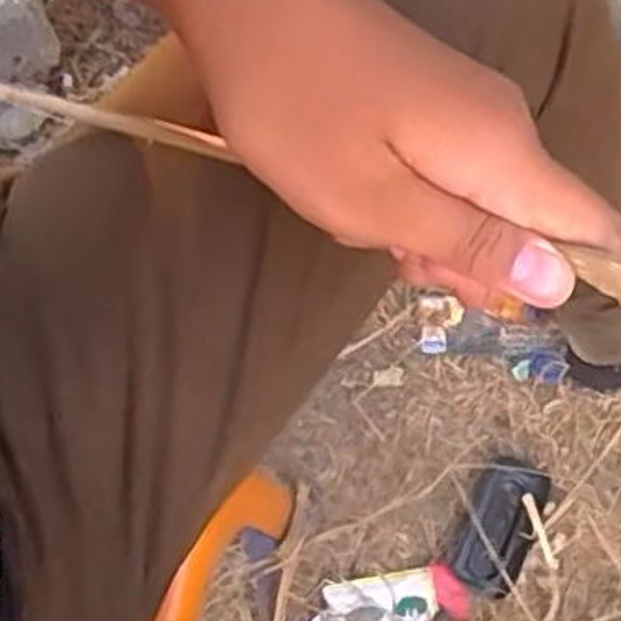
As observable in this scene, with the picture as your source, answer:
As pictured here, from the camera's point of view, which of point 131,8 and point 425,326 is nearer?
point 425,326

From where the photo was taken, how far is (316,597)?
0.716 meters

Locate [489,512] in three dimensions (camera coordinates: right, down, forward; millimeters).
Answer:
(144, 162, 735)

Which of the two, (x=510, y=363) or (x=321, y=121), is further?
(x=510, y=363)

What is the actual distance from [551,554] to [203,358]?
1.346ft

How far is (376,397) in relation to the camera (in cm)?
77.8

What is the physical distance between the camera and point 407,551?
28.57 inches

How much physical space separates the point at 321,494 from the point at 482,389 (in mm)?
159

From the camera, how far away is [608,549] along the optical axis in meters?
0.714

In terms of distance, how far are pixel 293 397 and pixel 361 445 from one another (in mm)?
325

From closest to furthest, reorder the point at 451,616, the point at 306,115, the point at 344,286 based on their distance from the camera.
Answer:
the point at 306,115
the point at 344,286
the point at 451,616

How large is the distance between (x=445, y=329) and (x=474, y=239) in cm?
52.5

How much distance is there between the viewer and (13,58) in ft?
2.839

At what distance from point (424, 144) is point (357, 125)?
1.9cm

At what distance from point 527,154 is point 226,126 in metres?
0.085

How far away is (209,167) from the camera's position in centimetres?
39.4

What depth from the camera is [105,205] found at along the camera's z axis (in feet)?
1.365

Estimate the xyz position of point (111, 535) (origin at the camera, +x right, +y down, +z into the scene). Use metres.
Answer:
(-0.084, 0.097, 0.405)

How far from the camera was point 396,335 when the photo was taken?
79.1 cm

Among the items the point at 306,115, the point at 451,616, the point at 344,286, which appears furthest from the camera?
the point at 451,616

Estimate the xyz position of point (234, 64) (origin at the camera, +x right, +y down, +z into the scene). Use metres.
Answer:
(-0.019, -0.065, 0.263)

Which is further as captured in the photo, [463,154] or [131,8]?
[131,8]

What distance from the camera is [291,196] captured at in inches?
10.70
